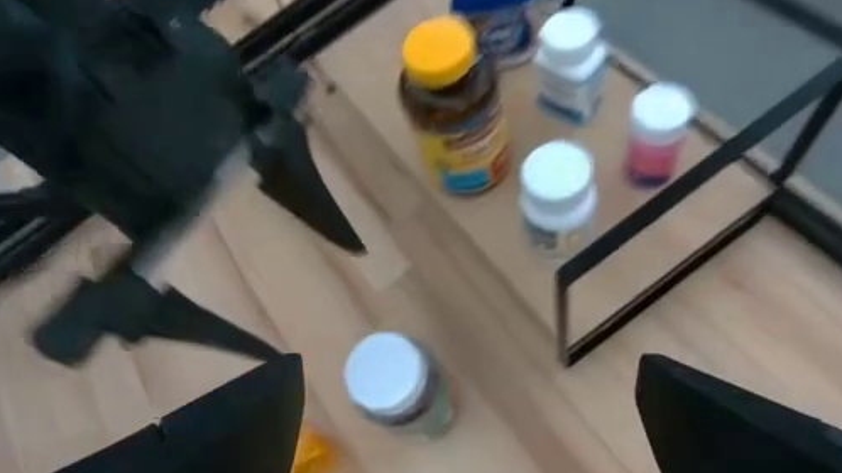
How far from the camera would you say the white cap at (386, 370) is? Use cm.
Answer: 34.7 cm
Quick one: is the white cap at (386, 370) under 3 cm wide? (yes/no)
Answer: No
